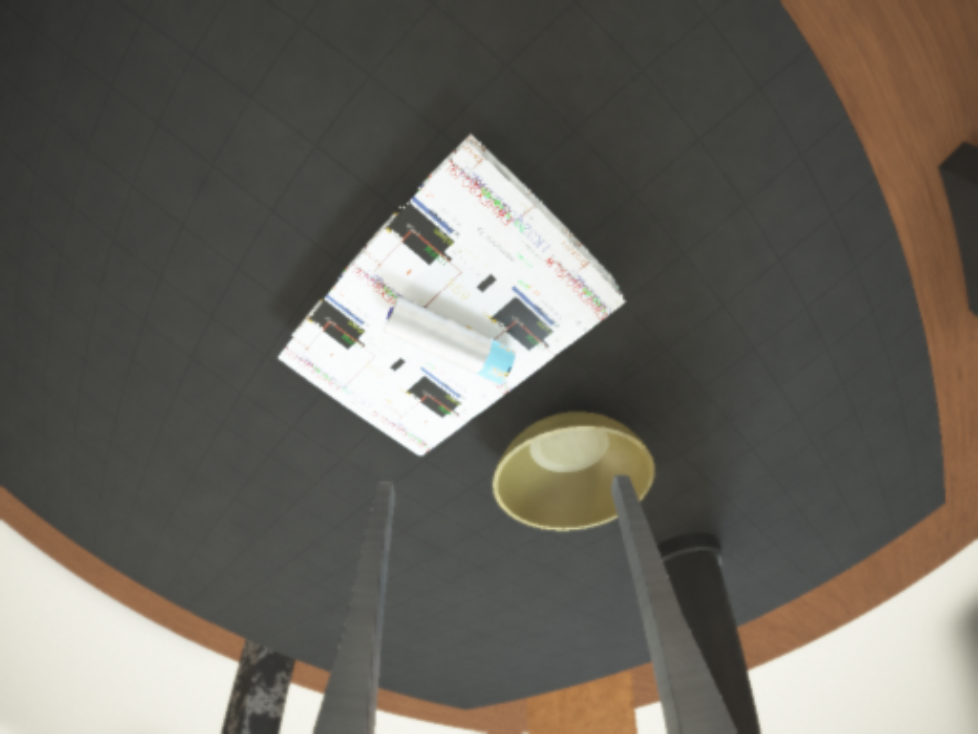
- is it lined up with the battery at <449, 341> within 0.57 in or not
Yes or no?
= no
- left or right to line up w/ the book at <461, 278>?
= left
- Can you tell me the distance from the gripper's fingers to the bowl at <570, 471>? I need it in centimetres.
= 23.0
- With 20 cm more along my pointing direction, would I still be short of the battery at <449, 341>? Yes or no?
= no
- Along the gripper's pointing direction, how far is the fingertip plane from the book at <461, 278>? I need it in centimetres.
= 12.9
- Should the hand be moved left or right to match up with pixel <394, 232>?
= left
